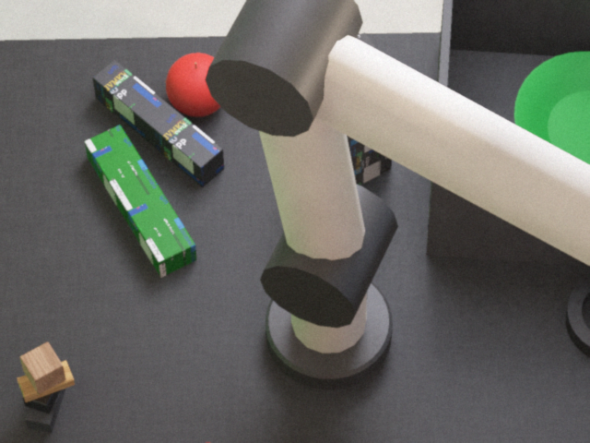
[request] The cube at (42, 368) closer than 170 centimetres to the lens?
[reply] No
[request] How far away from the viewer does the box at (159, 124) sit?
[reply] The box at (159, 124) sits about 251 centimetres away.
[request] How far away does point (46, 389) sit from the point where this was shot?
[reply] Approximately 232 centimetres.
[request] camera to point (123, 107) distance pls
[reply] Depth: 254 centimetres.
[request] Out of point (203, 24) and point (449, 30), which one is the farther away?
[reply] Point (203, 24) sits farther back.
